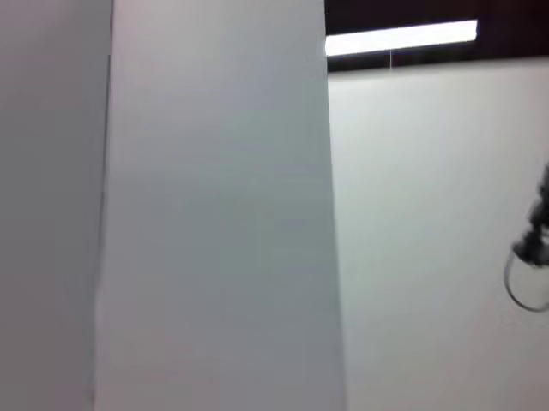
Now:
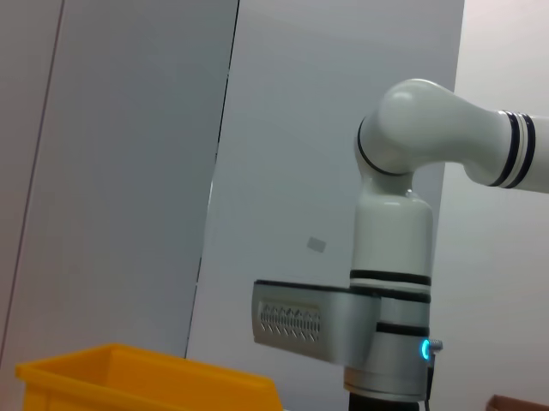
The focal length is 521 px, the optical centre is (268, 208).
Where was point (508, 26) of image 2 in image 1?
[366, 129]
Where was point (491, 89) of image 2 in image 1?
[361, 187]
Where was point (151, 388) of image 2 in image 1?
out of view
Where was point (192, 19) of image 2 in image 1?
[51, 184]
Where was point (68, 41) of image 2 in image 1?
out of view
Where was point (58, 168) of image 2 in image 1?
out of view
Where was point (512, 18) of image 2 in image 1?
[369, 122]
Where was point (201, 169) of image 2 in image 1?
[76, 346]
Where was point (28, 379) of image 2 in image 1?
out of view
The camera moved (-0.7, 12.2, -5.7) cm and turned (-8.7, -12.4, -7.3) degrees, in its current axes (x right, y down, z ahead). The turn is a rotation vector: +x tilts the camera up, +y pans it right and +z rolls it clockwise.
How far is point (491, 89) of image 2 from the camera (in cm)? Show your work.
Match in image 1: (361, 187)
Lens distortion: small
Corrected for the turn = (361, 187) rotated by (8.7, 12.4, 7.3) degrees = (494, 123)
Shift in y = 123 - 89 = 34 px
Pixels from centre = 123 - 208 = -85 px
Depth = (focal length × move down - pixels from centre × move ahead) / shift = (521 × 12.2 - (-85) × (-5.7)) / 34 = (6356.2 - 484.5) / 34 = 5871.7 / 34 = 172.7 cm
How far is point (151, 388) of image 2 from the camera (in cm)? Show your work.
Match in image 1: out of view, so can't triangulate
Depth by eye ≈ 53.3 cm
